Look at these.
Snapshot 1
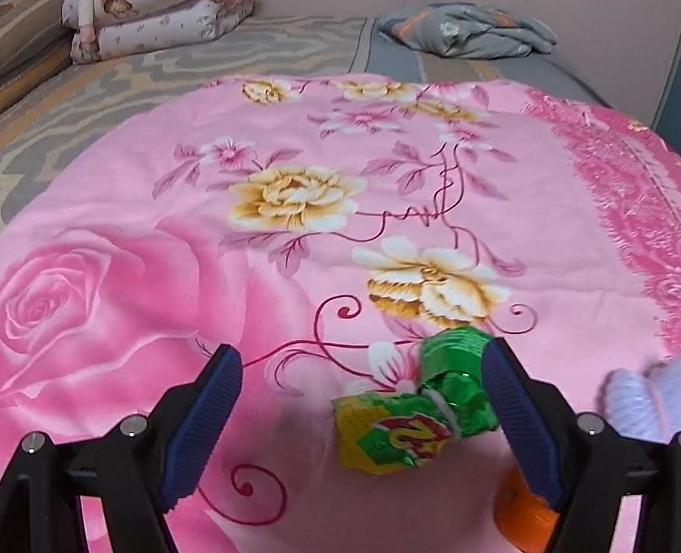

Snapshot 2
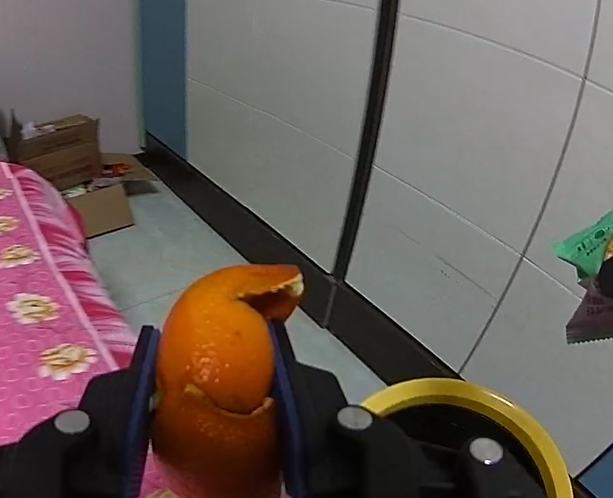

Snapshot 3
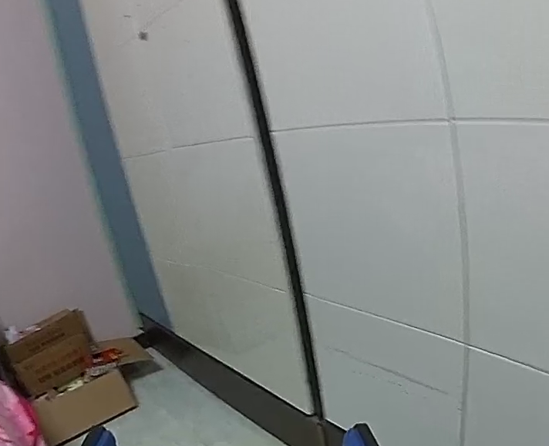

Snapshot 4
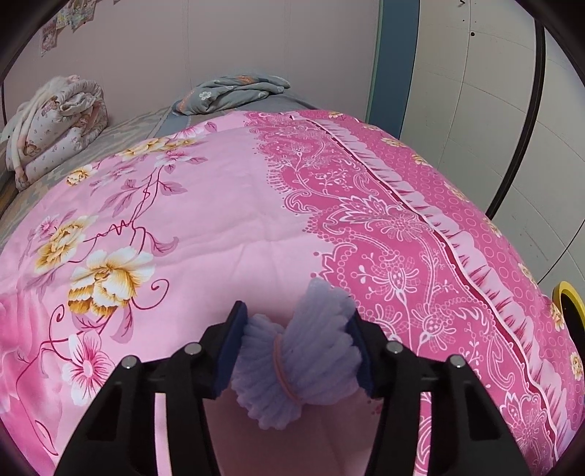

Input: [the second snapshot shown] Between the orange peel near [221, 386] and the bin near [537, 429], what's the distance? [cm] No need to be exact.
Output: Roughly 45 cm.
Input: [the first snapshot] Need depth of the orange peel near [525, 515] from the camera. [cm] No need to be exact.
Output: 13 cm from the camera.
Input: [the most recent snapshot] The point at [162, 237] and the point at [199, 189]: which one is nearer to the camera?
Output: That would be the point at [162, 237].
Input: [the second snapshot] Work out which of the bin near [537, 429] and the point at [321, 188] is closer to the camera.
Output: The bin near [537, 429] is the nearer one.
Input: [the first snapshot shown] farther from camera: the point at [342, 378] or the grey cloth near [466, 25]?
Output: Looks like the grey cloth near [466, 25].
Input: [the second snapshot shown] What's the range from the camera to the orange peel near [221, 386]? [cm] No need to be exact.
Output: Roughly 9 cm from the viewpoint.
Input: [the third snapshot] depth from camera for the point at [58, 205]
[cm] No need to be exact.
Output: It's roughly 170 cm from the lens.
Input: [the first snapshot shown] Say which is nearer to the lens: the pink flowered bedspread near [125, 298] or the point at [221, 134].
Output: Pretty sure it's the pink flowered bedspread near [125, 298].
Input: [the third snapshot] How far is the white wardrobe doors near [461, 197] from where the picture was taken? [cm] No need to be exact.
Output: Looks like 58 cm.
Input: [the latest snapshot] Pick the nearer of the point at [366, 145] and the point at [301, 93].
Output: That's the point at [366, 145].
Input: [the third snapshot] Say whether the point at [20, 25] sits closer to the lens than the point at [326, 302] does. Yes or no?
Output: No.
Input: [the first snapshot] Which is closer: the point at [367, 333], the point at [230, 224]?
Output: The point at [367, 333], I think.
